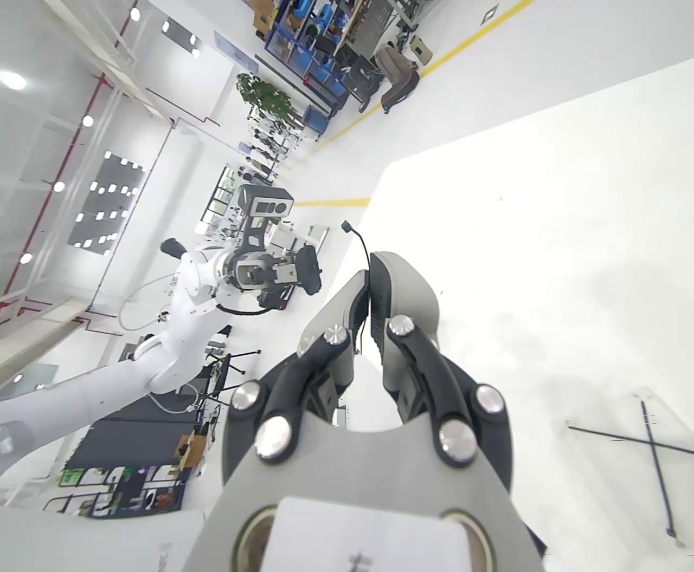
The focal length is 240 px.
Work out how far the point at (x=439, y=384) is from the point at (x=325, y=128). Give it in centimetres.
They're about 576.9 cm apart.
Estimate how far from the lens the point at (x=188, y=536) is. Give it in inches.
Depth: 11.7 in.
